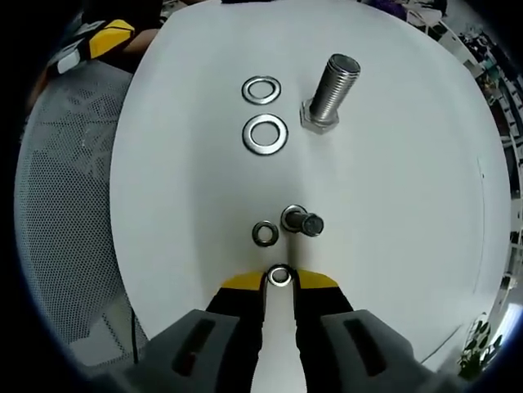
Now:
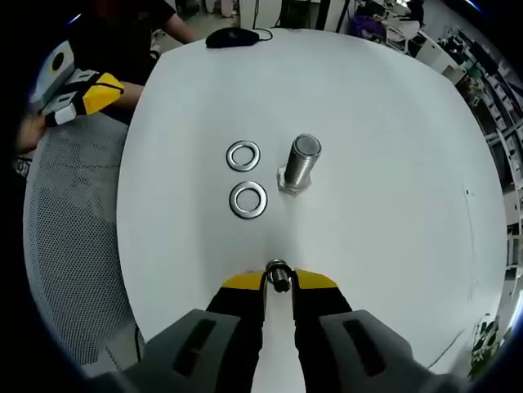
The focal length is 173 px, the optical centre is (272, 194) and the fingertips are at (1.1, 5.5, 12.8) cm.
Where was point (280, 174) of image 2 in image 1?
[305, 108]
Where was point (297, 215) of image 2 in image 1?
[320, 155]
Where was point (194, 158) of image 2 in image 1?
[205, 92]
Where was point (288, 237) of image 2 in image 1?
[308, 179]
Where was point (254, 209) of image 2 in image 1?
[271, 144]
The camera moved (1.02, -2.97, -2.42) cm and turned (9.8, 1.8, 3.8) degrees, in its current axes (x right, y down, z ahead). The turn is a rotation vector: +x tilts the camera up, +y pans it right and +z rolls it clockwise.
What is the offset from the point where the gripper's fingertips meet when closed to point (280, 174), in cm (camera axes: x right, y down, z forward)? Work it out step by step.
Same point in image 1: (305, 108)
Lens distortion: too large to triangulate
Estimated depth: about 15.9 cm
Right of the camera = (x - centre x) * depth / focal length = (280 - 272) * 15.9 / 173 = 0.7 cm
Down from the camera = (y - centre y) * depth / focal length = (174 - 194) * 15.9 / 173 = -1.8 cm
From the fingertips = (right, down, depth) - fingertips = (0.7, -1.8, 15.9) - (1.1, 5.5, 12.8) = (-0.4, -7.3, 3.1) cm
Between the fingers? no
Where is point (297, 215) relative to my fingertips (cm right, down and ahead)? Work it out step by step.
Same point in image 1: (320, 155)
Lens distortion: small
With the camera's turn undone = (320, 155) rotated by (-9.8, -1.8, -3.8) degrees = (311, 183)
Parallax in y = 183 - 215 = -32 px
Pixels from centre = 183 - 194 = -11 px
Depth = (focal length * move down - pixels from centre * move ahead) / parallax = (173 * (-2.97) - (-11) * (-2.42)) / (-32) = (-513.81 - 26.62) / (-32) = -540.43 / (-32) = 16.9 cm
Right of the camera = (x - centre x) * depth / focal length = (297 - 272) * 16.9 / 173 = 2.4 cm
Down from the camera = (y - centre y) * depth / focal length = (215 - 194) * 16.9 / 173 = 2.1 cm
From the fingertips = (right, down, depth) - fingertips = (2.4, 2.1, 16.9) - (1.1, 5.5, 12.8) = (1.3, -3.4, 4.1) cm
Between the fingers? no
